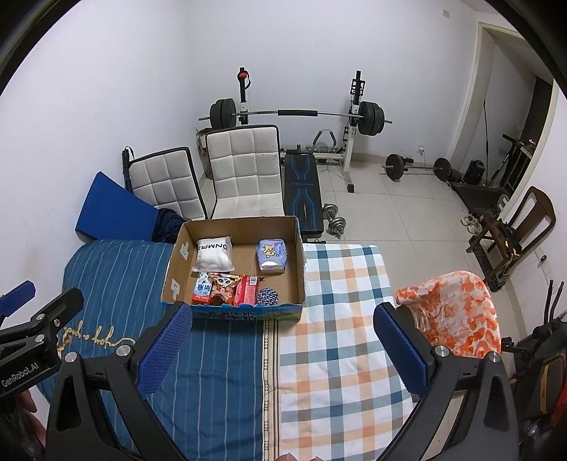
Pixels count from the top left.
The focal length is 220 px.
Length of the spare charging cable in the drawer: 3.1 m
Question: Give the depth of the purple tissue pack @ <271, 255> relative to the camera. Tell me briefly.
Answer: Somewhere near 62 cm.

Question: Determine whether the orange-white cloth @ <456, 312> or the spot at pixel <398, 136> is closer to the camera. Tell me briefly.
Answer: Going with the orange-white cloth @ <456, 312>.

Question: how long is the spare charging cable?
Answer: The spare charging cable is 3.1 m long.

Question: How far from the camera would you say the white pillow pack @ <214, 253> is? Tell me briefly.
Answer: About 59 cm from the camera.

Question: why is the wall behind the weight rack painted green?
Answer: It isn't green, the wall behind the rack is white.

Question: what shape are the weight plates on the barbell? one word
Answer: round

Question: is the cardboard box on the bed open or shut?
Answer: open at the top

